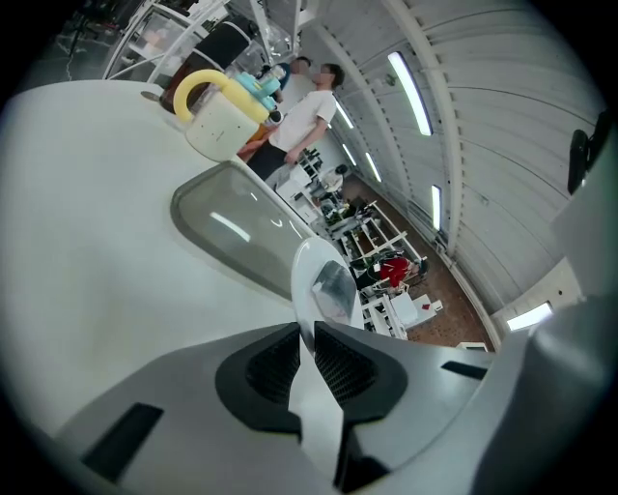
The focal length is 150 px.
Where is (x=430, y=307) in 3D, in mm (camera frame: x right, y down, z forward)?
(2685, 1246, 2482)

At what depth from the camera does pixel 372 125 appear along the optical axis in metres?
3.22

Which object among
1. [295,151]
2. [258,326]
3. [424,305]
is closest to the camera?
[258,326]

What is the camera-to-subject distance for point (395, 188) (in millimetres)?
4361

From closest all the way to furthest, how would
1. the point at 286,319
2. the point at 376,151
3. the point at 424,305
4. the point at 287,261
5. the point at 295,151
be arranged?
the point at 286,319
the point at 287,261
the point at 295,151
the point at 424,305
the point at 376,151

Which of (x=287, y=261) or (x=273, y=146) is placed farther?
(x=273, y=146)

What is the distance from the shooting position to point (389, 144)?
9.936 feet

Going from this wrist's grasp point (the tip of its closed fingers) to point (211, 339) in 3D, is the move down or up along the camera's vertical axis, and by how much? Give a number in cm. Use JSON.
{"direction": "down", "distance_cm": 3.4}

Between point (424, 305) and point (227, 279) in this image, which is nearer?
point (227, 279)

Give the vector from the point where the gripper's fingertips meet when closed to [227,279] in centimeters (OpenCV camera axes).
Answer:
(-10.6, -1.7, 5.8)

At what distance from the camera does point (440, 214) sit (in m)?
2.36

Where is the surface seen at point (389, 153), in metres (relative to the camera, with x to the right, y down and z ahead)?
(2.486, -2.898, 3.531)

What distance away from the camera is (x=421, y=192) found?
3254 millimetres

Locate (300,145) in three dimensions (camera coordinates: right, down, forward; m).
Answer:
(-0.040, -0.792, 0.963)

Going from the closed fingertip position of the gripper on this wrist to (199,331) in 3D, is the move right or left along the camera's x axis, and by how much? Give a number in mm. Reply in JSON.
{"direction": "left", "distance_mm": 109}

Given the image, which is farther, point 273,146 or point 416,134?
point 416,134

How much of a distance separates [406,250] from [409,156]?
249.5 centimetres

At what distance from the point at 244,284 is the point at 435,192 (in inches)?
132.35

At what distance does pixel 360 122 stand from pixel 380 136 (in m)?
1.00

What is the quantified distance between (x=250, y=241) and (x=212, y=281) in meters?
0.10

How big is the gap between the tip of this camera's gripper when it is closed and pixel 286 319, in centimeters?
12.3

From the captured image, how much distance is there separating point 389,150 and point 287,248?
15.023 feet

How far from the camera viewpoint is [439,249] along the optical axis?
3.15m

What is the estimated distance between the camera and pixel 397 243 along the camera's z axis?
3838 millimetres

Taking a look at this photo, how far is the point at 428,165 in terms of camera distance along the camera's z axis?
2338 mm

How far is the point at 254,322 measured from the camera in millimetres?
166

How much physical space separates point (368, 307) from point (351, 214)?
10.696 ft
